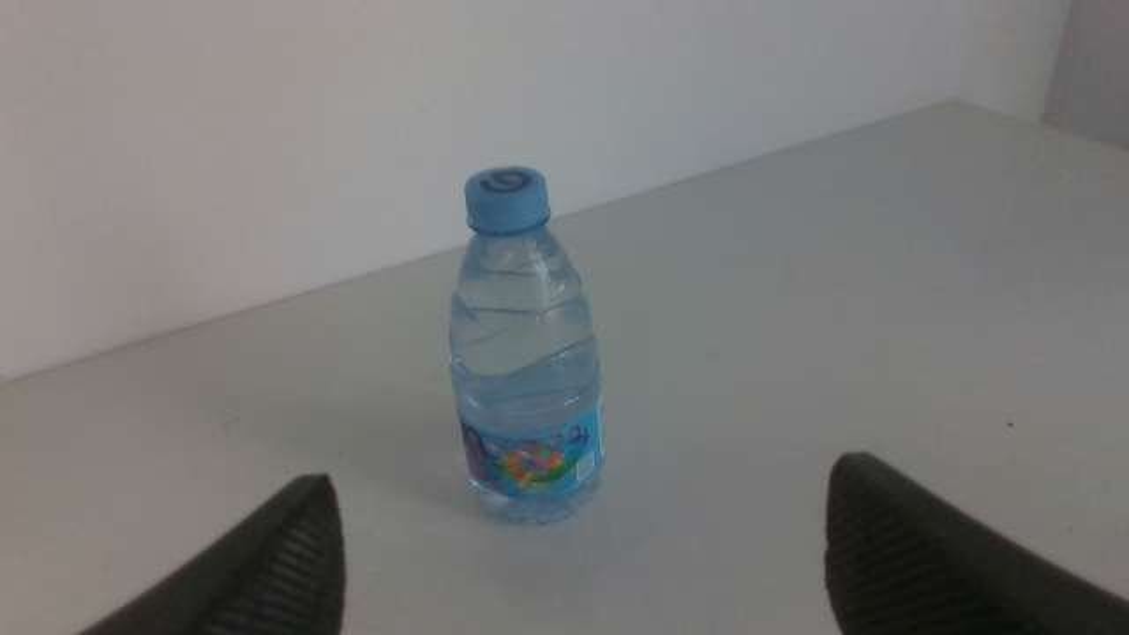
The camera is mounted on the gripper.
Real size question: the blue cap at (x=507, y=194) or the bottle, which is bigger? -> The bottle
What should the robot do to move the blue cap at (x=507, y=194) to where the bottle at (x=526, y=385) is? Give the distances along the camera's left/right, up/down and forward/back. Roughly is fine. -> Right 1 cm, down 7 cm, forward 4 cm
